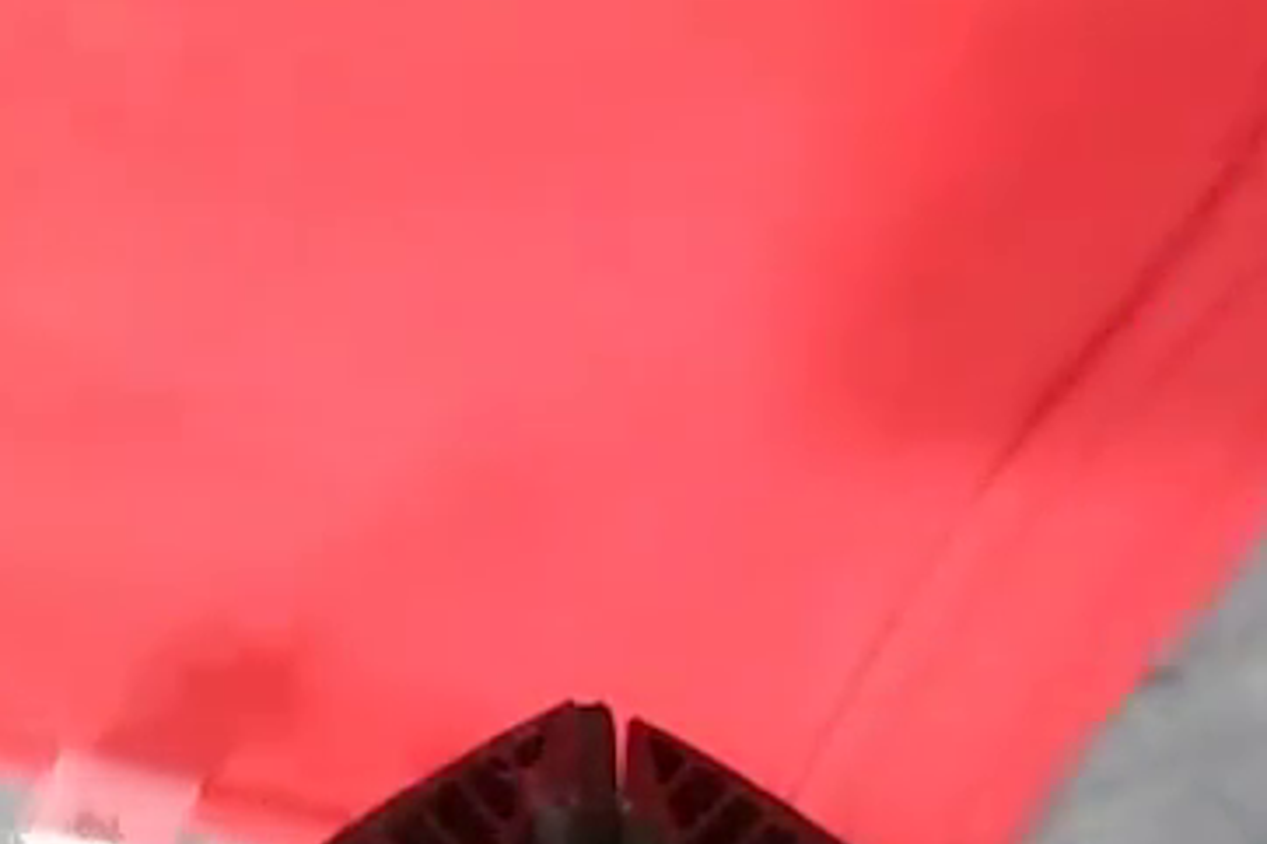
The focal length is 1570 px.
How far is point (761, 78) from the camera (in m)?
0.140
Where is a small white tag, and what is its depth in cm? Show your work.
Pixel: (103, 814)
Edge pixels: (33, 795), (183, 831)
Size in pixels = √((183 − 33)² + (831 − 795)²) = 154 px
Actual size ≈ 1.8 cm
Distance from the camera = focal length × actual size / size in pixels = 1570 × 1.8 / 154 = 18.4 cm
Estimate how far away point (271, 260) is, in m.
0.153
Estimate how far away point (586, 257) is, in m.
0.150
